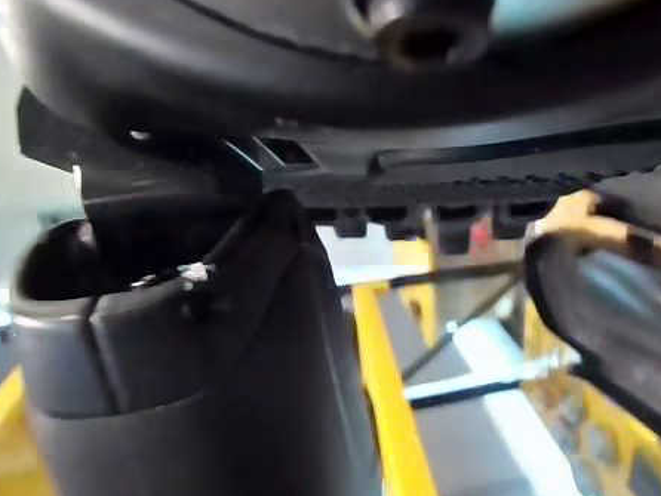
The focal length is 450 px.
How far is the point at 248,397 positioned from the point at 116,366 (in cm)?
1.7

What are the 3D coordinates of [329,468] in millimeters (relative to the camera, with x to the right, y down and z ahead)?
(0, 38, 76)

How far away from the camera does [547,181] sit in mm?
83

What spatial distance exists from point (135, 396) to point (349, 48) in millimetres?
49

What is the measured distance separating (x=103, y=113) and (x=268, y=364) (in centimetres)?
4.1

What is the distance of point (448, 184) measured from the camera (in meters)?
0.082

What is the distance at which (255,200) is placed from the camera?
0.078 metres

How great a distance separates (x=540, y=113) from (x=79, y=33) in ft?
0.181

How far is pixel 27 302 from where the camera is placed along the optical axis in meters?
0.064

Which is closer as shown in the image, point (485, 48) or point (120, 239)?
point (485, 48)

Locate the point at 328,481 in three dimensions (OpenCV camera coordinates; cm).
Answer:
(0.0, 4.0, 7.6)

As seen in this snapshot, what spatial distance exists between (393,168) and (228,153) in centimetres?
2.7

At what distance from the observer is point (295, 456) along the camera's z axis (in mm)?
69

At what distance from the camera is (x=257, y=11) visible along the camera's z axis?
0.051 m

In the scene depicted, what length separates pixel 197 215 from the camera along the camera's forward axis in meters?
0.076

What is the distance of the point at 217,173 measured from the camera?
0.240 ft

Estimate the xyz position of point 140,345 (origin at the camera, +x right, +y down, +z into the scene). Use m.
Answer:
(-0.023, 0.012, 0.056)

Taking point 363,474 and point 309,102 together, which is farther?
point 363,474

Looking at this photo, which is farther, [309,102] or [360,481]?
[360,481]

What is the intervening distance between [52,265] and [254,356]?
0.121ft

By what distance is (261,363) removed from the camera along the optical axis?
0.211ft
